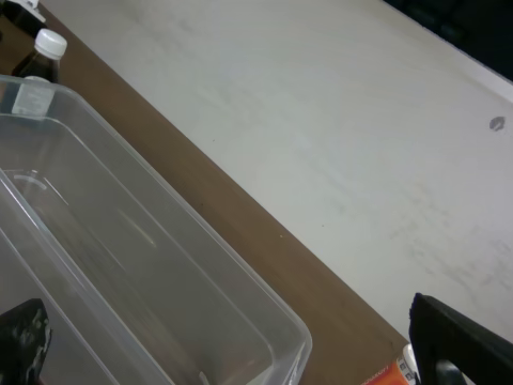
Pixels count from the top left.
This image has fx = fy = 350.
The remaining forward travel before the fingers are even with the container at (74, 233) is 21.3 cm.
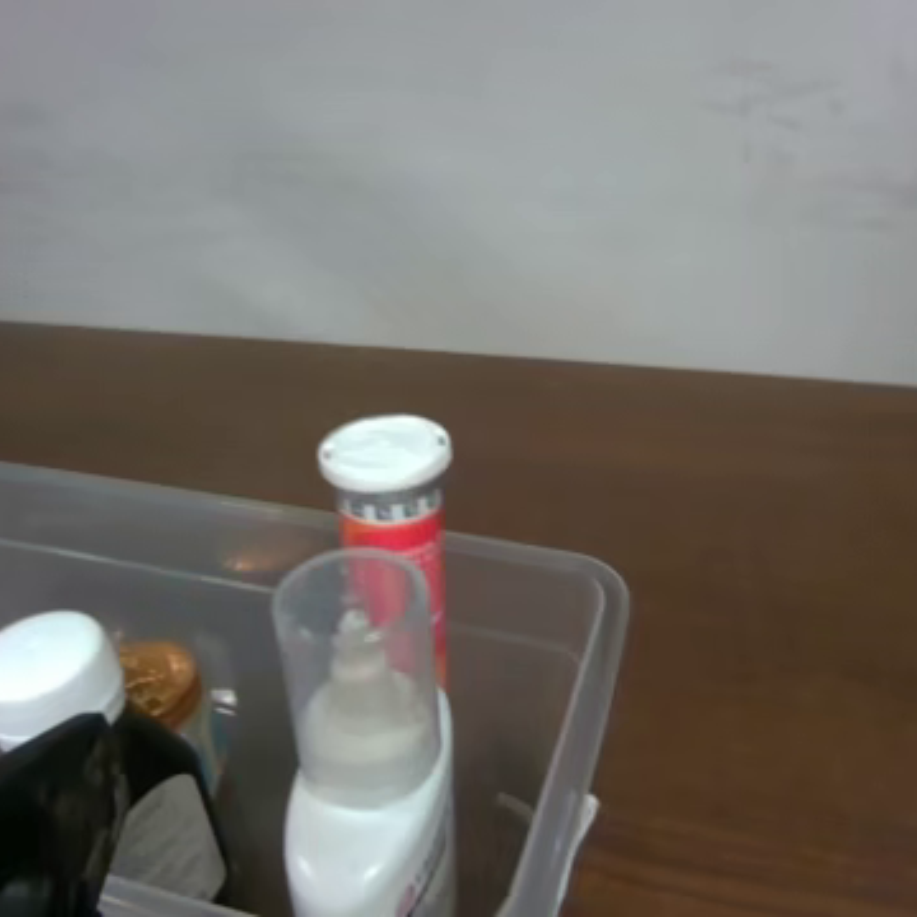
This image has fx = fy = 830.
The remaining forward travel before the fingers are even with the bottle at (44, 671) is 7.8 cm.
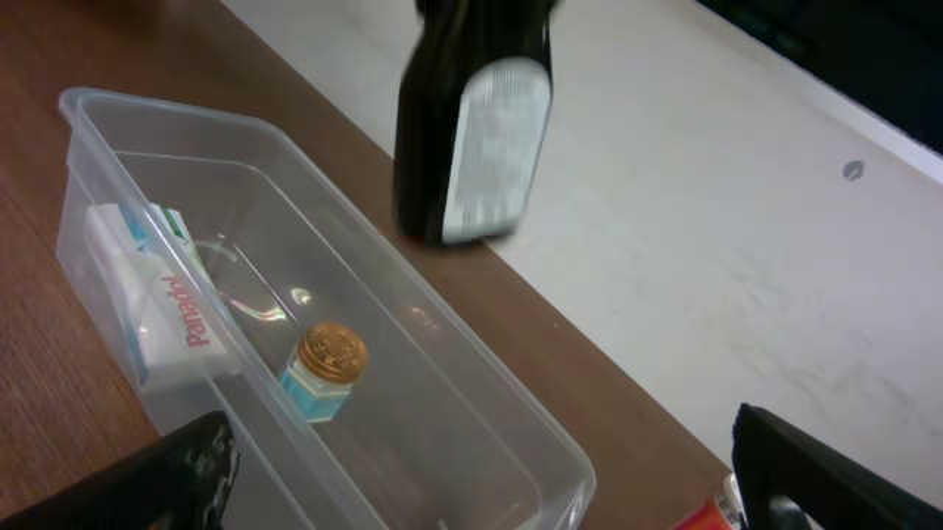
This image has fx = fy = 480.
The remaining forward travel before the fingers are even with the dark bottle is 7.8 cm.
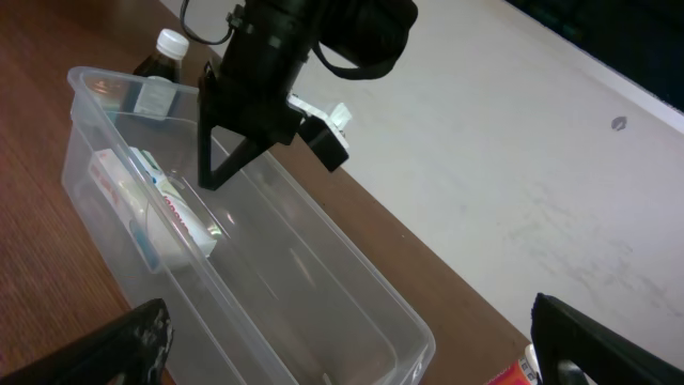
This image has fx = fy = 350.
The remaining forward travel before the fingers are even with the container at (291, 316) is 16.8 cm.
